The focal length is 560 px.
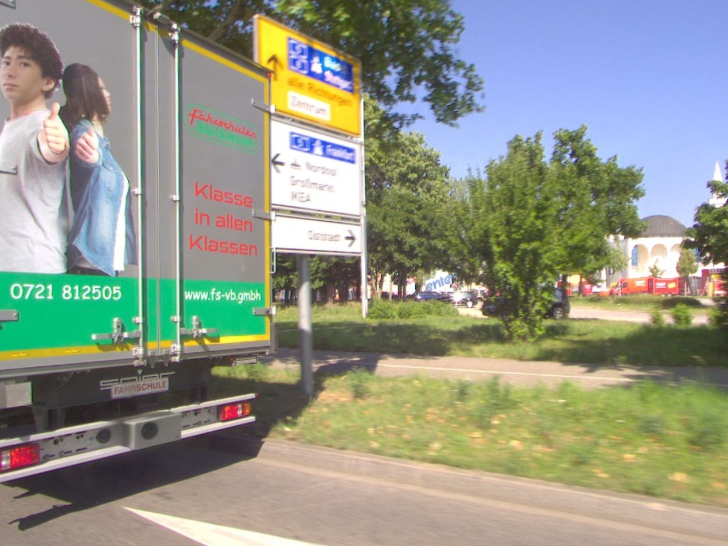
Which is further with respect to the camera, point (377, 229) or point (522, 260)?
point (377, 229)

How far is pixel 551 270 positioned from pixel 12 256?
12637 mm

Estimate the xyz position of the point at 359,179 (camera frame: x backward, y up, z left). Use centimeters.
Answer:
(-882, 139, 4)

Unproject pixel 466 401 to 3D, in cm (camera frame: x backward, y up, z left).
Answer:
(-750, -168, -141)

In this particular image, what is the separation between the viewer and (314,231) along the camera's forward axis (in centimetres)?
805

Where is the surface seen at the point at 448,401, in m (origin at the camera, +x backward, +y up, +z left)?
(-7.10, -1.59, -1.10)

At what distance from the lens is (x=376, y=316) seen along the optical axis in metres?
26.0

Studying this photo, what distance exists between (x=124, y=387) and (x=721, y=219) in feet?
105

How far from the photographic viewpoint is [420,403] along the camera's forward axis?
706 centimetres

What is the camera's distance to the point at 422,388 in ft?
27.2

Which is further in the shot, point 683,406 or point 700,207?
point 700,207

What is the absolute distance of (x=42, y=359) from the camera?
358 centimetres

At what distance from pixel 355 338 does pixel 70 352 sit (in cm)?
1302

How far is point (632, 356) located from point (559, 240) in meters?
3.79

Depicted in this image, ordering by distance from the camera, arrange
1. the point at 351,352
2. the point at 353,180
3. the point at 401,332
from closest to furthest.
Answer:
the point at 353,180 < the point at 351,352 < the point at 401,332

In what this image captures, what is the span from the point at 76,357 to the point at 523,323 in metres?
12.3

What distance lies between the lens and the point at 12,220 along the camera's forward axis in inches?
145

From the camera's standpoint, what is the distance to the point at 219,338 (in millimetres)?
4730

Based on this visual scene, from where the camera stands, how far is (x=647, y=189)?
19956 mm

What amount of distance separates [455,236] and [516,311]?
2614mm

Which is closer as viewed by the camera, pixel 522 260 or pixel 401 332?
pixel 522 260

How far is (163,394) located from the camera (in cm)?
456

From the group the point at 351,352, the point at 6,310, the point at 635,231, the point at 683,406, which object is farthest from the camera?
the point at 635,231
